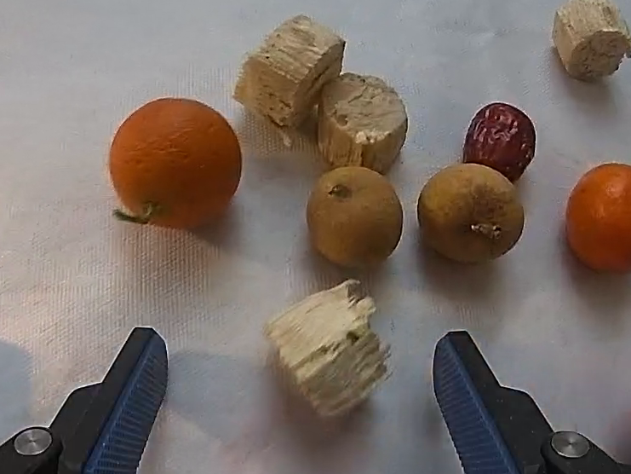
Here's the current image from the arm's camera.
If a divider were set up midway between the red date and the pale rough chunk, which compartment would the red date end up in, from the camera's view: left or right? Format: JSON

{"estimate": "right"}

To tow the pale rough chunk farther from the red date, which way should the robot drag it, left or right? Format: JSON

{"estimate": "left"}

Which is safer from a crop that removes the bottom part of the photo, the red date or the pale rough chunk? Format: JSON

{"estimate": "the red date"}

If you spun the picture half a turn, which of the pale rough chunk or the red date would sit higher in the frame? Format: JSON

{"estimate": "the pale rough chunk"}

